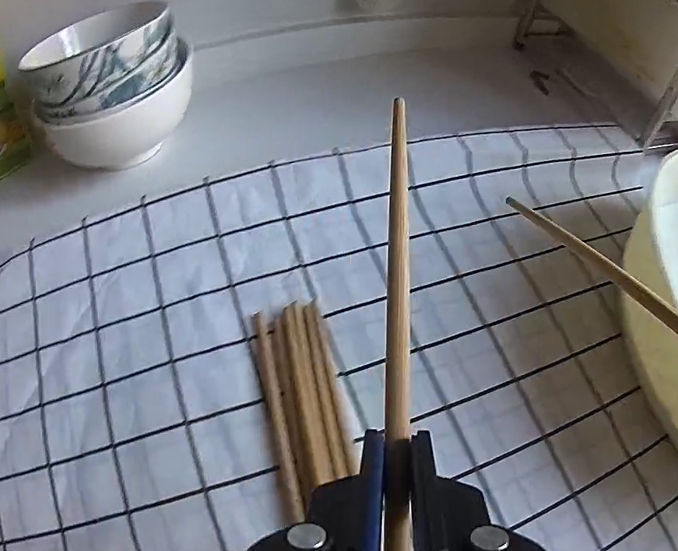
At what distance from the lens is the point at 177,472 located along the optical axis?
231 mm

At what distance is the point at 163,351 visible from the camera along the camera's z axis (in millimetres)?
271

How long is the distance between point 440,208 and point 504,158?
6.9 centimetres

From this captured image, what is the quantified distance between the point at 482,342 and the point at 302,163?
0.172 m

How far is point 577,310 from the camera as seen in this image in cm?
29.5

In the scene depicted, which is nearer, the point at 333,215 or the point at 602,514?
the point at 602,514

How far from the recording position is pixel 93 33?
32.1cm

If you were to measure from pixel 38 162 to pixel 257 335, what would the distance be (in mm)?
297

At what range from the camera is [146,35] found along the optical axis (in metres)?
0.274

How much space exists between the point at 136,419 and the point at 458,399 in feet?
0.610

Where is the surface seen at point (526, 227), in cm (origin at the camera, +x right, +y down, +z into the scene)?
(13.8, -3.8, 33.5)

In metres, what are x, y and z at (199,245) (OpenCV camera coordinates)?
(-0.094, -0.021, 0.311)

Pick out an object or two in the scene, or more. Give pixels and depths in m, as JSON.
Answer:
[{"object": "checked cloth", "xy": [86, 349], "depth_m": 0.271}, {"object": "single chopstick", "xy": [398, 286], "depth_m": 0.154}]

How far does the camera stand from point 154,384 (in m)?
0.260

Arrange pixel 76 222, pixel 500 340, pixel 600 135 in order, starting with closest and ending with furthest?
pixel 500 340 < pixel 76 222 < pixel 600 135

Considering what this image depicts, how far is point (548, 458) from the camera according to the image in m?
0.238

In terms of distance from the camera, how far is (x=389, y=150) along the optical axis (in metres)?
0.338

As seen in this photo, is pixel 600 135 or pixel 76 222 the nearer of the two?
pixel 76 222
